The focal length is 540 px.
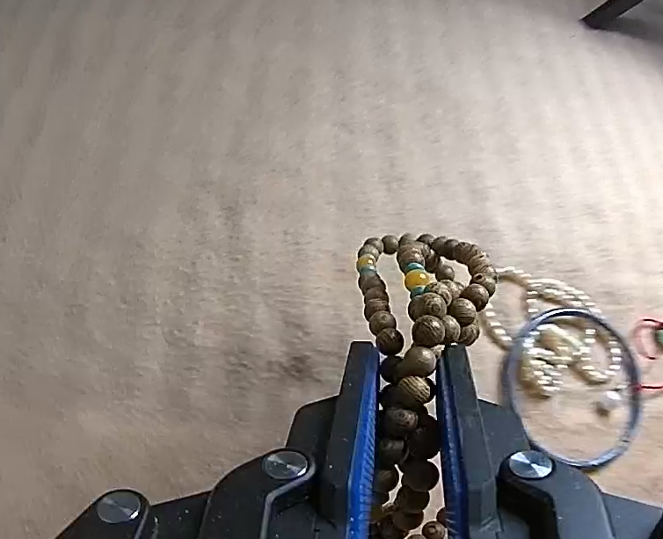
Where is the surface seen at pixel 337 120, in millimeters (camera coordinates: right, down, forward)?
(2, -71, 250)

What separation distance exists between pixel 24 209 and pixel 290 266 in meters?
0.120

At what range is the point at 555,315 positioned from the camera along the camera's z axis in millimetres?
220

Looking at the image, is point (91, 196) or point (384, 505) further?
point (91, 196)

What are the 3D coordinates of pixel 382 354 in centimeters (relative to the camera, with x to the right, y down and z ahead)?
(1.1, 1.9, 12.2)

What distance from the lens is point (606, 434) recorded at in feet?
0.668

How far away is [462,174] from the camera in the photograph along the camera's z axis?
0.249 meters

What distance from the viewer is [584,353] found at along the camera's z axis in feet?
0.711

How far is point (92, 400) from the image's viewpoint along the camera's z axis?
0.182 metres

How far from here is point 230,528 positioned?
6.6 cm

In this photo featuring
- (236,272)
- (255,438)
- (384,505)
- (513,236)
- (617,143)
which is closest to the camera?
(384,505)

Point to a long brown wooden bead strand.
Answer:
(413,319)

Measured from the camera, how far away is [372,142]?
0.814 feet

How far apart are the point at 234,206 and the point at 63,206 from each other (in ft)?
0.247

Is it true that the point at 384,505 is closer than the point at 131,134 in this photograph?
Yes

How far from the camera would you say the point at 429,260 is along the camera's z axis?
0.138 metres

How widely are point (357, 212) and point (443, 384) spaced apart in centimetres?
13.5

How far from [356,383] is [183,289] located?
0.392 ft
